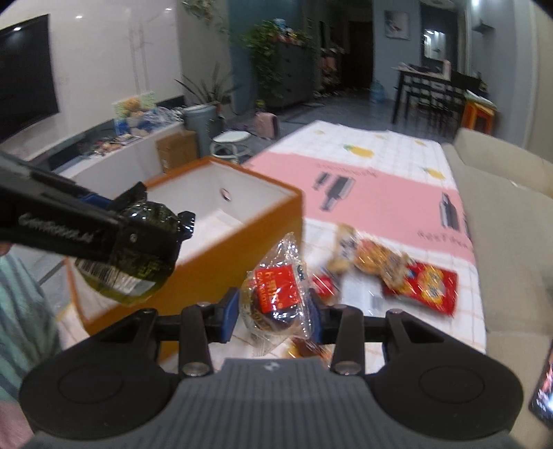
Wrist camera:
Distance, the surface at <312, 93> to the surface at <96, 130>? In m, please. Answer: 3.35
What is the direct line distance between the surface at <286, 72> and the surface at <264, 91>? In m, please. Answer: 0.39
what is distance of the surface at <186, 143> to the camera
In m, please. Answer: 1.69
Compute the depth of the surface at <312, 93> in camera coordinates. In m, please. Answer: 3.71
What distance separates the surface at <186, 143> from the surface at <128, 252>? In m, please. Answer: 1.75
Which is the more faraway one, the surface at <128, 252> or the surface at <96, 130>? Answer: surface at <96, 130>
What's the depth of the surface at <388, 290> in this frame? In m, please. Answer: 0.31
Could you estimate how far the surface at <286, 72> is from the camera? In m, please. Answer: 2.84
